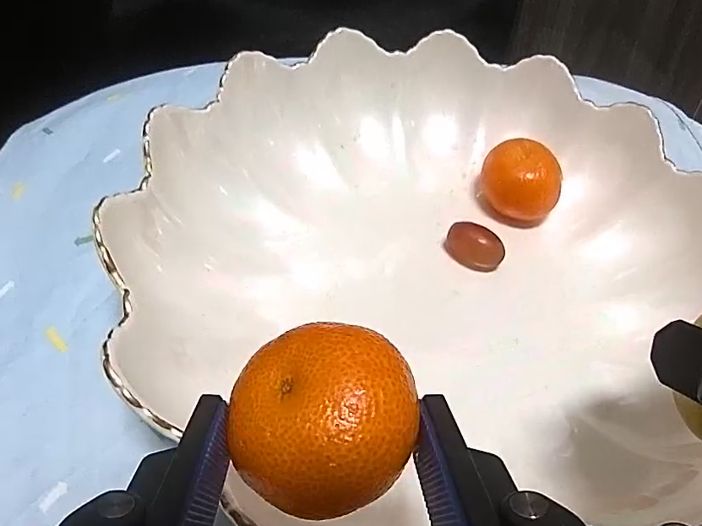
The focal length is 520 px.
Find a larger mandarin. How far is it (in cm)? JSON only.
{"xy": [322, 420], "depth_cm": 9.8}
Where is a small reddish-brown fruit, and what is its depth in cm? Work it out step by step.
Position in the image: (473, 246)
Opposite edges: (447, 233), (502, 261)
Apparent span = √((502 − 447)² + (261 − 233)²) = 62 px
True span ≈ 3.0 cm
Distance from the camera = focal length × true span ÷ apparent span = 520 × 3.0 ÷ 62 = 25.2 cm
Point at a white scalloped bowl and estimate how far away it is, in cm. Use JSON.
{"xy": [292, 241], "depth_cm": 25.0}
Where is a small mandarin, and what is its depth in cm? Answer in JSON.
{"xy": [521, 180], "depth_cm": 24.2}
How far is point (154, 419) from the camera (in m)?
0.13
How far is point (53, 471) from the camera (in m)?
0.18
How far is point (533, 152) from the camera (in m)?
0.24
